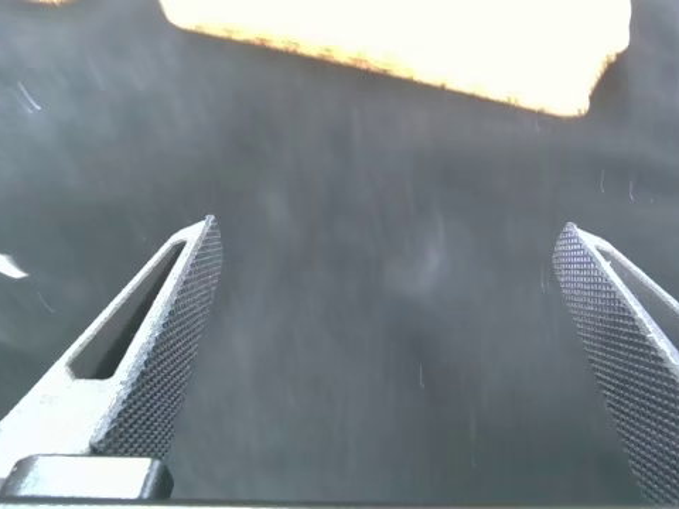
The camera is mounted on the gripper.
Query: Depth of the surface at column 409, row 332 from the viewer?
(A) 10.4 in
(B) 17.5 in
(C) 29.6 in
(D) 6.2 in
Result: (A)
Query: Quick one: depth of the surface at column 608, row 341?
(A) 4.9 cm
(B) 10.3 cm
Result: (B)
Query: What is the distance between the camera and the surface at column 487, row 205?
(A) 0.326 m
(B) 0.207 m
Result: (A)
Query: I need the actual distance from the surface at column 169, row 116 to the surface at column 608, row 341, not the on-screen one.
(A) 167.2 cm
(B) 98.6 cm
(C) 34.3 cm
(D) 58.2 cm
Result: (C)
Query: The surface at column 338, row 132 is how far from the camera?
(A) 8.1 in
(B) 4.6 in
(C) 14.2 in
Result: (C)
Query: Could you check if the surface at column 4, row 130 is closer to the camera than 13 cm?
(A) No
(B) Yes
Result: (A)
